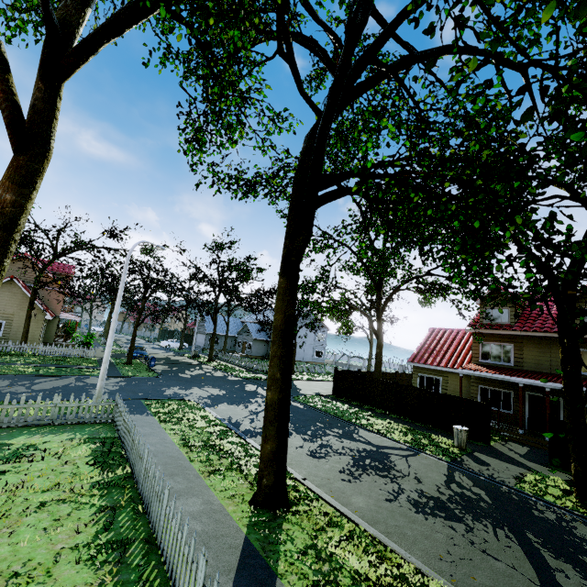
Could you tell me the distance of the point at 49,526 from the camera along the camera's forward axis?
223 inches

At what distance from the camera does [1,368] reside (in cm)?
1922

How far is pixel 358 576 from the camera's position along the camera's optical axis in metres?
5.56

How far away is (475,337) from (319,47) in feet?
60.4

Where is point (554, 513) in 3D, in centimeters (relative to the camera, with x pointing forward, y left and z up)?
(912, -811, -682)

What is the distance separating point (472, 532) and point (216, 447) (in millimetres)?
8112

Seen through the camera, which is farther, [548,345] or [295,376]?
[295,376]

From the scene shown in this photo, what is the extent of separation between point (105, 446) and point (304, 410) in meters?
11.3

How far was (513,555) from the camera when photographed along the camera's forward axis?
22.4 feet

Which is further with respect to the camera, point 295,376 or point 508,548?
point 295,376

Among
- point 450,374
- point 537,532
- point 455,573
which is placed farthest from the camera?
point 450,374

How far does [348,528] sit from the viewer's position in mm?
6844

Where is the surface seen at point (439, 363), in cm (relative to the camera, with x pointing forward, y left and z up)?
(2338, -1165, -559)

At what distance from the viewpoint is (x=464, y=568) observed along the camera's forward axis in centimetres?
622

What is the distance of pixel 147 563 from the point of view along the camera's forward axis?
5152 mm

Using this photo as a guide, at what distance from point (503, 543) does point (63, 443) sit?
12.8 m

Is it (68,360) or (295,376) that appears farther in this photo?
(295,376)

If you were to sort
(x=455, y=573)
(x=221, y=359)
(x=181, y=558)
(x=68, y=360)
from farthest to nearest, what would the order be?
(x=221, y=359)
(x=68, y=360)
(x=455, y=573)
(x=181, y=558)

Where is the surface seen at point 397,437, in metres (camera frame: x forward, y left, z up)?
(14.81, -5.25, -7.29)

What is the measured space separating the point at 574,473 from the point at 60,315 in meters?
43.0

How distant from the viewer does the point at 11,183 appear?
29.9ft

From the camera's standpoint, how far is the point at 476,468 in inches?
474

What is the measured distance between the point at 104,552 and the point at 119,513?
121cm
